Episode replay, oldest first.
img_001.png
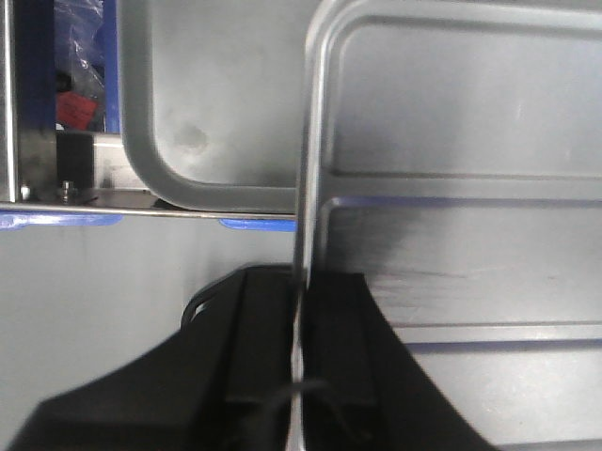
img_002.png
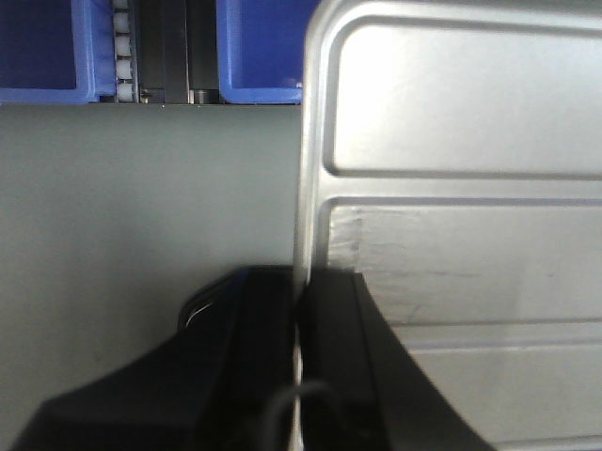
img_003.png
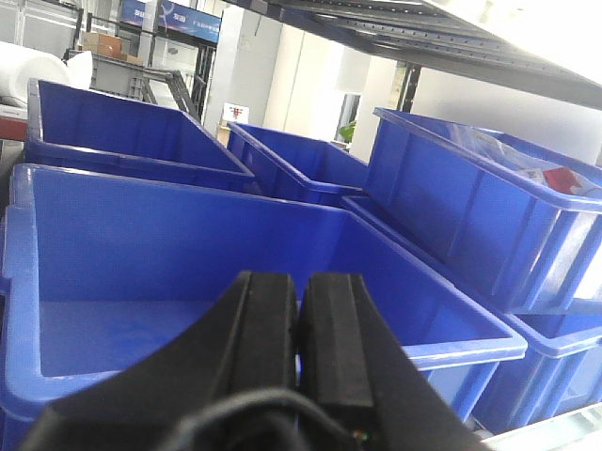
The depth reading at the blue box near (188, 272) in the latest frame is 64.8 centimetres.
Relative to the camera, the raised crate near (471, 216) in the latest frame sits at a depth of 68.9 centimetres.
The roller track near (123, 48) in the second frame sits 66.2 centimetres from the camera.
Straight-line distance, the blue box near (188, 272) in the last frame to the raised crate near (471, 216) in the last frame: 41.8 centimetres.
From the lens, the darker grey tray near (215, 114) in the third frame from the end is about 23.3 centimetres away.
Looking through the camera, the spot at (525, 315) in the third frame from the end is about 14.4 centimetres away.
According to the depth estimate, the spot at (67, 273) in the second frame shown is 93.8 centimetres from the camera.
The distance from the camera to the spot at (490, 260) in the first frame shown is 13.7 centimetres.
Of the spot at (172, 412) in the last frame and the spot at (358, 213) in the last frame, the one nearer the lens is the spot at (172, 412) in the last frame.
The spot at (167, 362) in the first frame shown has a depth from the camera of 7.3 centimetres.
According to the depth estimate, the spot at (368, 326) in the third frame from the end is 8.9 centimetres from the camera.
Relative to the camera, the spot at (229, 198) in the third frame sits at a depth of 64.2 centimetres.
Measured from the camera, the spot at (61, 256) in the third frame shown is 55.4 centimetres away.
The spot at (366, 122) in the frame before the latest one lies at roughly 12.0 centimetres from the camera.
